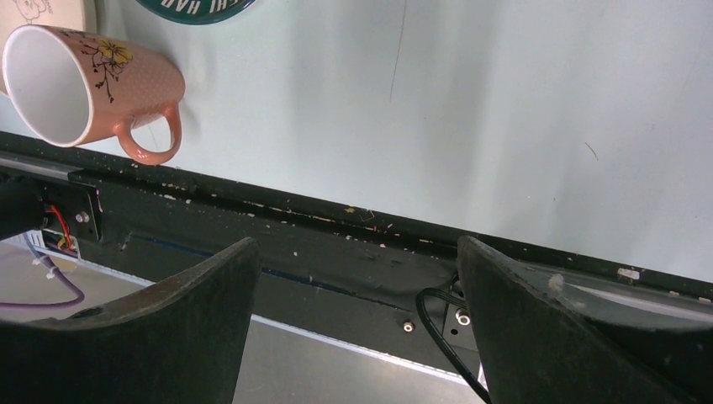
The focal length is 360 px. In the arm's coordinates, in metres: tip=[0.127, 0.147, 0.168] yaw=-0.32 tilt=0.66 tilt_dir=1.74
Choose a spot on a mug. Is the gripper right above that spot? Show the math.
Mug: pixel (92, 86)
Spot straight below the gripper: (427, 167)
Error right in the image ~ -0.210 m
Error up in the image ~ 0.063 m
Image right, in the arm's axes = (cos(yaw), sin(yaw)) = (cos(-0.32), sin(-0.32)) = (0.949, -0.315)
Image up, in the arm's axes = (-sin(yaw), cos(yaw)) = (0.315, 0.949)
Move = error right * image right + error up * image up = -0.210 * (0.949, -0.315) + 0.063 * (0.315, 0.949) = (-0.179, 0.126) m
Goal = tip + move = (0.127, 0.147) + (-0.179, 0.126) = (-0.052, 0.273) m
Length of the move = sqrt((-0.179)**2 + 0.126**2) = 0.219 m
Lined up (within 0.02 m)? 0.219 >= 0.02, so no
